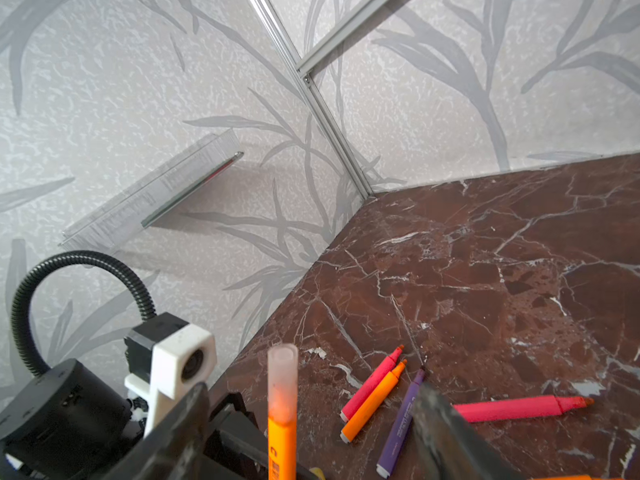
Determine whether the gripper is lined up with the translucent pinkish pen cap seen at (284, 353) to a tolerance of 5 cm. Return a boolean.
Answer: True
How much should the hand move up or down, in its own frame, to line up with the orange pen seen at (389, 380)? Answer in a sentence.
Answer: The TCP, moving up or down in the gripper's frame to center on the orange pen seen at (389, 380), needs to go 23.0 cm down.
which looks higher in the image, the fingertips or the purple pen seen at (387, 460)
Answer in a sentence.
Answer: The fingertips are higher in the image.
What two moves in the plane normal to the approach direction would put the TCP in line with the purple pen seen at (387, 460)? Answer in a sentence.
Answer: You point straight at the purple pen seen at (387, 460) after moving 8.8 cm to the right and 24.3 cm down.
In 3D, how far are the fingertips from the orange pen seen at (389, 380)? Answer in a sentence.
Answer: From the fingertips, the distance to the orange pen seen at (389, 380) comes to 31.1 cm.
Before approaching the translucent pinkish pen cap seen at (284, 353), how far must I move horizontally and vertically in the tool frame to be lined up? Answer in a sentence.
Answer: To center the translucent pinkish pen cap seen at (284, 353) on the tool axis, the gripper moves 1.0 cm to the left and 2.4 cm down.
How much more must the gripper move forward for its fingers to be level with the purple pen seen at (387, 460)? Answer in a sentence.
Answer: The gripper's remaining advance to be level with the purple pen seen at (387, 460) is 9.9 cm.
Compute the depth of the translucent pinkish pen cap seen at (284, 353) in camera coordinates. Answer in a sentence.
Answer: Along the camera's viewing axis, the translucent pinkish pen cap seen at (284, 353) is 13.9 cm out.
